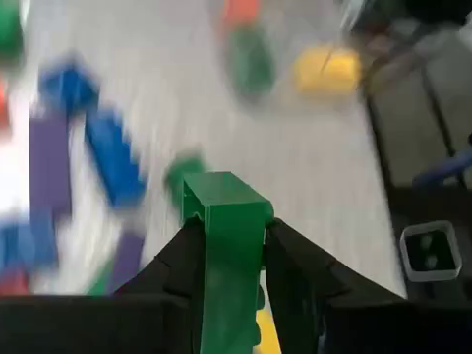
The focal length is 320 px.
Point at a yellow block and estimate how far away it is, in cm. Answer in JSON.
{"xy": [325, 72], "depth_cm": 32.6}
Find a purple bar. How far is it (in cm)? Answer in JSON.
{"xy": [50, 190], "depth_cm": 20.5}
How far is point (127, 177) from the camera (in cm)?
21.2
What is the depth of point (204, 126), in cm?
28.7
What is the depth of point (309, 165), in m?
0.31
